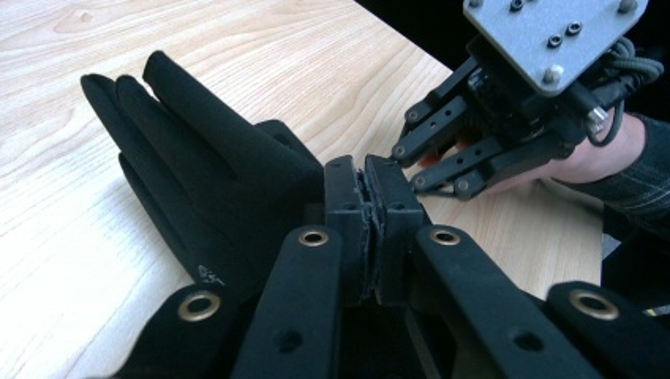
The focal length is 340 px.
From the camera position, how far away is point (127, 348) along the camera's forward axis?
0.147 m

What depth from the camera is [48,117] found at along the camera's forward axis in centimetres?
19.0

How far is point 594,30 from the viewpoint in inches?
5.08

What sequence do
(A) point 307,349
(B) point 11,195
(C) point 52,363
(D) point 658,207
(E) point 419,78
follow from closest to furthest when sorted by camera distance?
(A) point 307,349
(C) point 52,363
(B) point 11,195
(D) point 658,207
(E) point 419,78

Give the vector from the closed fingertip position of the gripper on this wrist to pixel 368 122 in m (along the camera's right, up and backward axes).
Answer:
(0.017, 0.057, -0.167)

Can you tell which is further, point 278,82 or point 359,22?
point 359,22

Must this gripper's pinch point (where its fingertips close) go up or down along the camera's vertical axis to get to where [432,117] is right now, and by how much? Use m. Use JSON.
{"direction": "up", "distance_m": 0.043}

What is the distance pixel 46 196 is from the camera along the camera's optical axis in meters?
0.168

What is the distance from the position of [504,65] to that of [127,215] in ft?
0.674

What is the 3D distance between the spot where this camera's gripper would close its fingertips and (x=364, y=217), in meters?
0.027

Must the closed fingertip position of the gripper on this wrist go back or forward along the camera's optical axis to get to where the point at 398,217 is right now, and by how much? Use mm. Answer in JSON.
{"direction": "back", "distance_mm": 28}

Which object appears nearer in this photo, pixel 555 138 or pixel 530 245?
pixel 555 138

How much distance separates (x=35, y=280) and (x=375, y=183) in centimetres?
15.7

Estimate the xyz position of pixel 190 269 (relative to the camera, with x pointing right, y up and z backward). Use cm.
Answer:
(-6.8, -3.7, -16.0)

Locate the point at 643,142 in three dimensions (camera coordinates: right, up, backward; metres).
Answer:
(0.210, 0.032, -0.232)

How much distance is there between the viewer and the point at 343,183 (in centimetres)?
9.6

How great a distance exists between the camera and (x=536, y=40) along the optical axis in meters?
0.138

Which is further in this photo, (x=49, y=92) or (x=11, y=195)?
(x=49, y=92)

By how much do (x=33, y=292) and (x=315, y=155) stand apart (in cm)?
16.4

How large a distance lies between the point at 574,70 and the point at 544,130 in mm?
42

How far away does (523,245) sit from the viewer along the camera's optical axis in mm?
265

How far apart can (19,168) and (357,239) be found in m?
0.187

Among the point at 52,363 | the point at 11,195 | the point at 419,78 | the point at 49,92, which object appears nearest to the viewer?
the point at 52,363

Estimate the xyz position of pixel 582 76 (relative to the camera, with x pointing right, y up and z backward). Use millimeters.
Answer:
(115, 53, -159)

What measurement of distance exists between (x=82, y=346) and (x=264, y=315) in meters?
0.137

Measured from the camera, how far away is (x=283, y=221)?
11.7 centimetres

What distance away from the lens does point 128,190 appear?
184 mm
